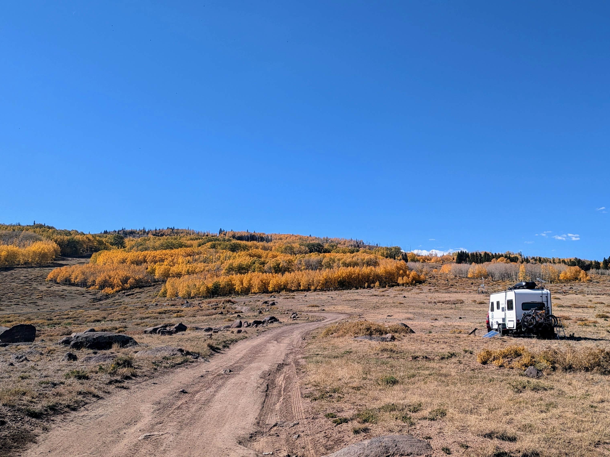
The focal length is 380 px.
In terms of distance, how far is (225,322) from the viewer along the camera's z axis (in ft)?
159

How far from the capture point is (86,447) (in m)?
10.1

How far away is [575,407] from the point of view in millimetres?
10705

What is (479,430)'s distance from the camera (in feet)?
30.3

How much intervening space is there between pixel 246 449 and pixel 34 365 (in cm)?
1406

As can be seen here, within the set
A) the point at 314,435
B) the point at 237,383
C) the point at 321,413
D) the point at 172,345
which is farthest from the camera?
the point at 172,345

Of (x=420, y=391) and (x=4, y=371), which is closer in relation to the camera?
(x=420, y=391)

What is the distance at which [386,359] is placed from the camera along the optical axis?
2034 cm

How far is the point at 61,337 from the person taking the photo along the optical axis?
36370 mm

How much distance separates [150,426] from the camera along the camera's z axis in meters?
11.6

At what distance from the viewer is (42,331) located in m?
45.0

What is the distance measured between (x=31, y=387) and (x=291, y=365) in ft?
38.3

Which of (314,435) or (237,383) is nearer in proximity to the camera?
(314,435)

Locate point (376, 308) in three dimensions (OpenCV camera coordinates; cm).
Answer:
(1462, 1633, 7431)

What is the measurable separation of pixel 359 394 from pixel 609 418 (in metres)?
7.78

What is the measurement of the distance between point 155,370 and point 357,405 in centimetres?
1120

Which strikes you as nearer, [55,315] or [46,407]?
[46,407]

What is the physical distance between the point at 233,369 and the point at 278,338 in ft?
46.6

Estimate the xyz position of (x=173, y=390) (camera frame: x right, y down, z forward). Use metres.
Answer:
(-5.28, 6.67, 16.04)

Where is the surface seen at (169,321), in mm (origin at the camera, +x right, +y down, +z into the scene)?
(-18753, 13275, 55378)

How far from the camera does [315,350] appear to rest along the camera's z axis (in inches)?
1033

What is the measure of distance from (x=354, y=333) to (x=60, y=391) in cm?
2245

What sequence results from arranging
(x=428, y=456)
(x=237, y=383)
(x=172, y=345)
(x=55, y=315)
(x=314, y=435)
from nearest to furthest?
1. (x=428, y=456)
2. (x=314, y=435)
3. (x=237, y=383)
4. (x=172, y=345)
5. (x=55, y=315)
